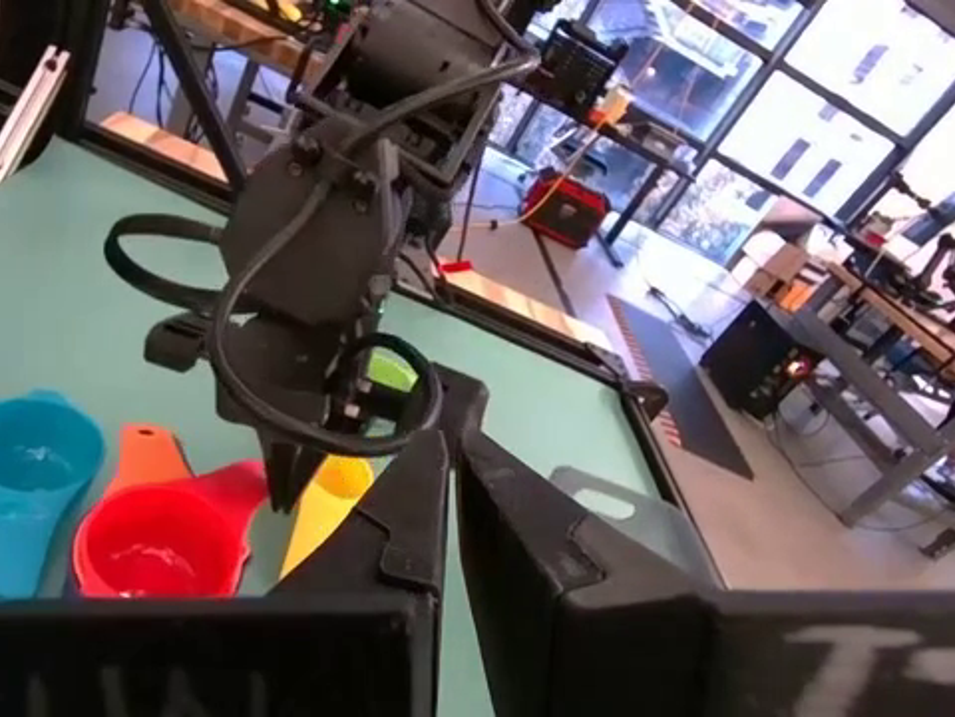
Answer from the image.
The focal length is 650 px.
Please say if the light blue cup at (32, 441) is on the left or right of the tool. Left
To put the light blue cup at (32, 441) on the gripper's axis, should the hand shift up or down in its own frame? Down
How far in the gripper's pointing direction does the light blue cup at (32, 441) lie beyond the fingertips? Roughly 0.243 m
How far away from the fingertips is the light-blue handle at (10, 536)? Roughly 0.298 m
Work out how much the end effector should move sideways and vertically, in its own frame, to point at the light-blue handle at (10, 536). Left 0.204 m; down 0.139 m
